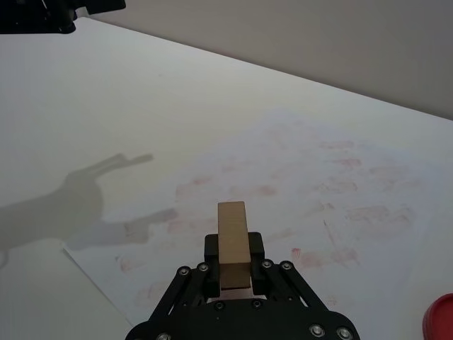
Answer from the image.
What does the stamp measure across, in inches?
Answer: 0.7in
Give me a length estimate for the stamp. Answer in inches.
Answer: 2.1in
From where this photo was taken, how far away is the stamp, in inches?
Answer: 6.6in
